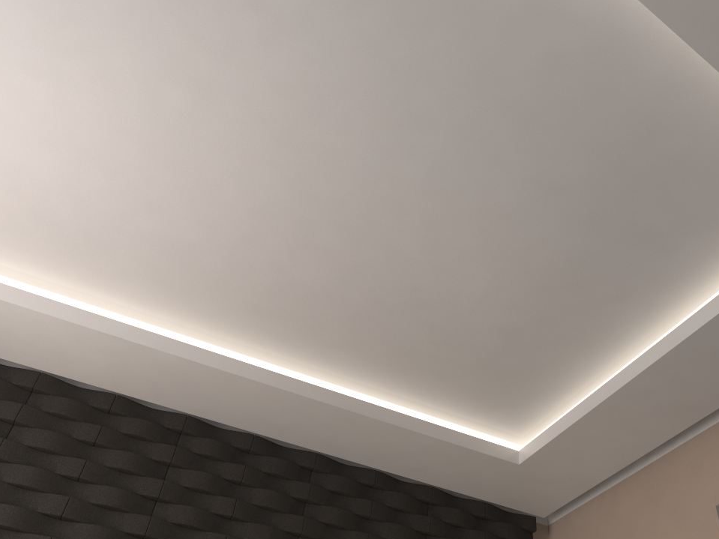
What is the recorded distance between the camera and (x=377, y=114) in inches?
98.4

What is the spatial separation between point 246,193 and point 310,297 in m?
0.68

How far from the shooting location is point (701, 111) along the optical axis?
2282mm

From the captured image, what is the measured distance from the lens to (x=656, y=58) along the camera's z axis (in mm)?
2169

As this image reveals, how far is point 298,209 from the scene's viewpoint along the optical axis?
2.91 metres

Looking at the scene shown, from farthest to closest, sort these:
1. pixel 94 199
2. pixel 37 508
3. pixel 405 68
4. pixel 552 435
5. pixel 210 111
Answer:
pixel 552 435 > pixel 37 508 > pixel 94 199 > pixel 210 111 > pixel 405 68

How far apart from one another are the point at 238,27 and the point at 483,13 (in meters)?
0.84

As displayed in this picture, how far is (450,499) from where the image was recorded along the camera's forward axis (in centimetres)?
429

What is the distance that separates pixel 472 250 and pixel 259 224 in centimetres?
96

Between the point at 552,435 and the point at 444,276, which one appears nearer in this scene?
the point at 444,276

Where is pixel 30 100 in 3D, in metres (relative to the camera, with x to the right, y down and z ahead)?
(-1.26, -0.65, 2.69)

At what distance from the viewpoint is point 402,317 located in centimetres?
335

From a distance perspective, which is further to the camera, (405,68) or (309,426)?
(309,426)

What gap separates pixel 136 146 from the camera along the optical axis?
278 cm

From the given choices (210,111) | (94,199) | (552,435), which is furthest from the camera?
(552,435)

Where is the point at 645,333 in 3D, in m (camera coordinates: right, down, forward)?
(1.44, 0.33, 3.20)

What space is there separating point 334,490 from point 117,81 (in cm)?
260

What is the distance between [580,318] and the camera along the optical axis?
3185mm

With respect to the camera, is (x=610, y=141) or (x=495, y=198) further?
(x=495, y=198)

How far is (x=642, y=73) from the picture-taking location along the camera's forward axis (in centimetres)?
222

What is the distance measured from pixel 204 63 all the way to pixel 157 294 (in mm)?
1417

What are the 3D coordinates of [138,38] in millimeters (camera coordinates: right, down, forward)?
(-774, -815, 2420)

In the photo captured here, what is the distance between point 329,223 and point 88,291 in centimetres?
141
